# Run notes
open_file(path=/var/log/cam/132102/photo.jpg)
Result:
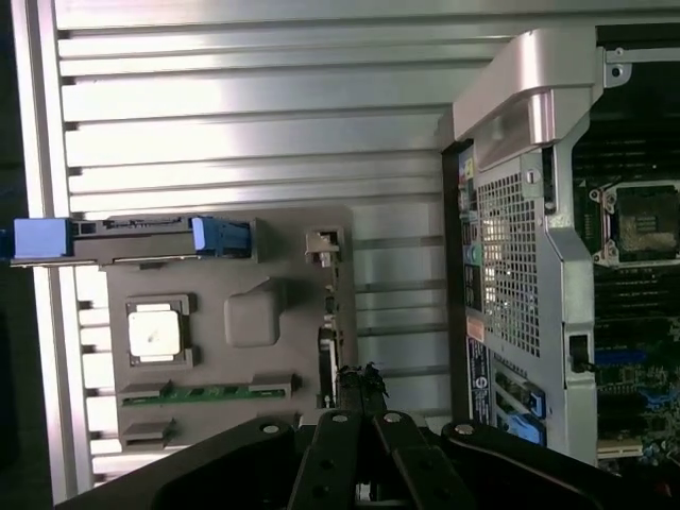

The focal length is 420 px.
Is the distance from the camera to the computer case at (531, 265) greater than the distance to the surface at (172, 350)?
no
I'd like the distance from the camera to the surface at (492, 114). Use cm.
25.7 centimeters or so.
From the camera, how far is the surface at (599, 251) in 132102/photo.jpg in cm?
It's roughly 36.6 centimeters from the lens.
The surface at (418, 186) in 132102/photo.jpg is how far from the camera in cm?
It's about 38.0 centimeters away.
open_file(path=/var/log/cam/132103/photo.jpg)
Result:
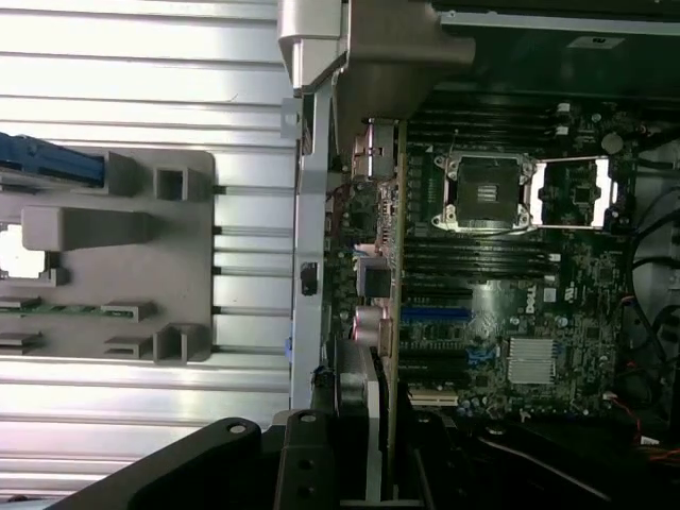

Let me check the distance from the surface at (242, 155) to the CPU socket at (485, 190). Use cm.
Estimated: 23.3 centimeters.
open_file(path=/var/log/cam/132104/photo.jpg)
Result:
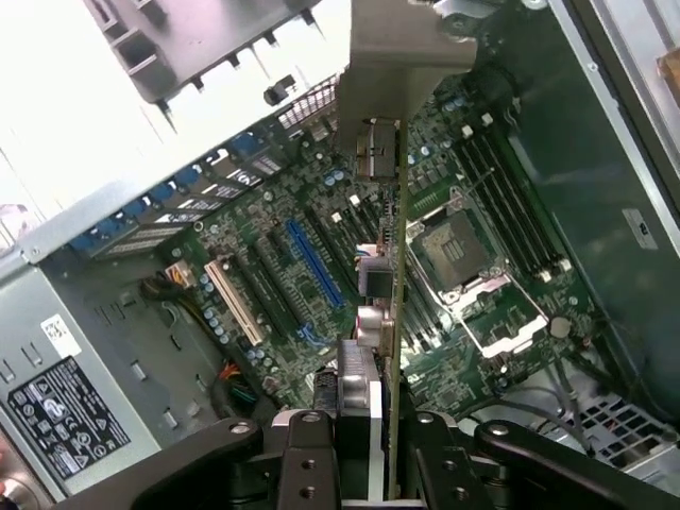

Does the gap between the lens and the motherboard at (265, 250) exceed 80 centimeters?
no
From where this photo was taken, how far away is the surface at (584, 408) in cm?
40.7 centimeters, roughly.
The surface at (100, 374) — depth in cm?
Estimated at 24.8 centimeters.
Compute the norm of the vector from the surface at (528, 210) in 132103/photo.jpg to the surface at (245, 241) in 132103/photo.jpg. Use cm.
That's roughly 27.2 centimeters.
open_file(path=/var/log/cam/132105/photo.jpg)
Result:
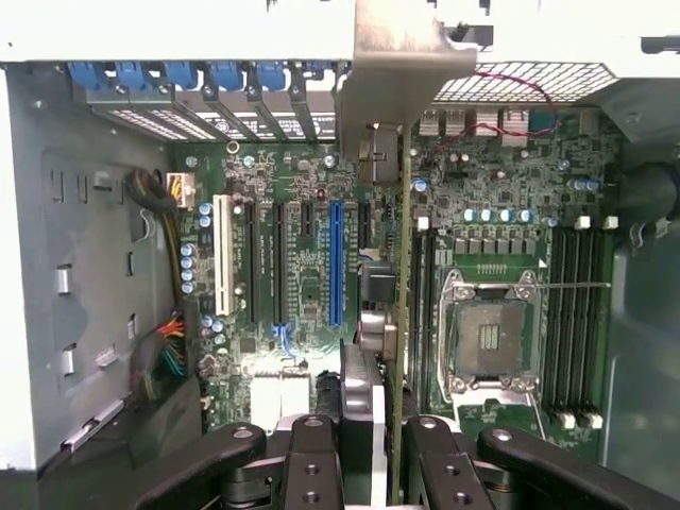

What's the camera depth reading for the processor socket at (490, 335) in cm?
It's roughly 31.4 centimeters from the lens.
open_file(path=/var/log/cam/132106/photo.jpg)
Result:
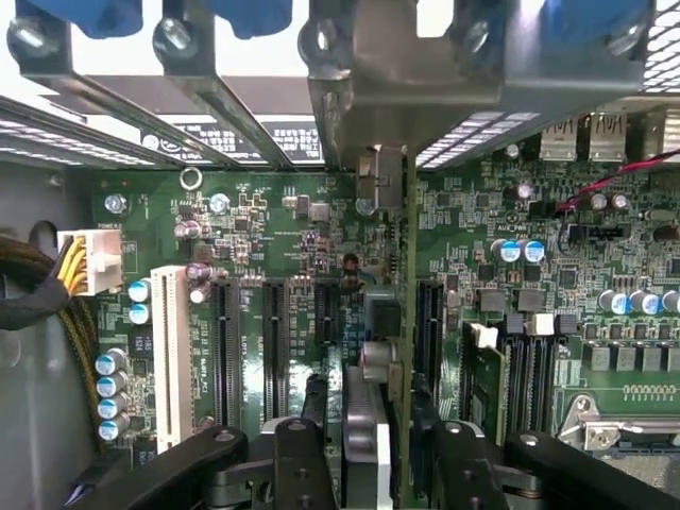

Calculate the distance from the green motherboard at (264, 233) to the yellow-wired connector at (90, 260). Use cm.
My estimate is 6.3 centimeters.
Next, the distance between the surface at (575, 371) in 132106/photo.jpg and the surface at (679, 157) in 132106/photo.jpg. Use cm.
Around 8.9 centimeters.
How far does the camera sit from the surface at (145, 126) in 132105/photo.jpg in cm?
I'd say 24.4 centimeters.
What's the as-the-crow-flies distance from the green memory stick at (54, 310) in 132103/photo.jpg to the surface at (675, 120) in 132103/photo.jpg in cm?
Straight line: 62.0 centimeters.
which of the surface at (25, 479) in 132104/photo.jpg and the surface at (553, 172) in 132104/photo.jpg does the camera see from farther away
Looks like the surface at (553, 172) in 132104/photo.jpg.
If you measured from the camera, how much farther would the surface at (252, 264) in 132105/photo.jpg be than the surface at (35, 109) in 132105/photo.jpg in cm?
Around 13.6 centimeters, I think.
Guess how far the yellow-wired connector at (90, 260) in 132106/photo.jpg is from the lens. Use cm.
Looks like 14.6 centimeters.
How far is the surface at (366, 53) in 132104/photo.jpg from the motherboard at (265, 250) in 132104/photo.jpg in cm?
Straight line: 31.5 centimeters.
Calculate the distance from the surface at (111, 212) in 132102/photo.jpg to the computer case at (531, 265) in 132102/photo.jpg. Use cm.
Just about 34.8 centimeters.
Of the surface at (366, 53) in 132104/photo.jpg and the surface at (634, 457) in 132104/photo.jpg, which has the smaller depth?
The nearer one is the surface at (366, 53) in 132104/photo.jpg.
